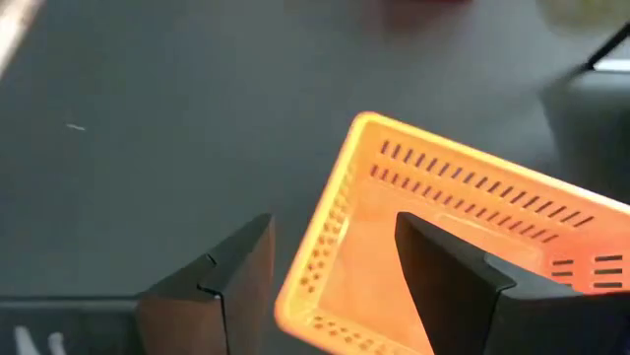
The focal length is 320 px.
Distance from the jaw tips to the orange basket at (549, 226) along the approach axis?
65mm
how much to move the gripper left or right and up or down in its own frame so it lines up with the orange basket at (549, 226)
Right 124mm, down 34mm
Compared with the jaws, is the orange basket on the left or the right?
Right
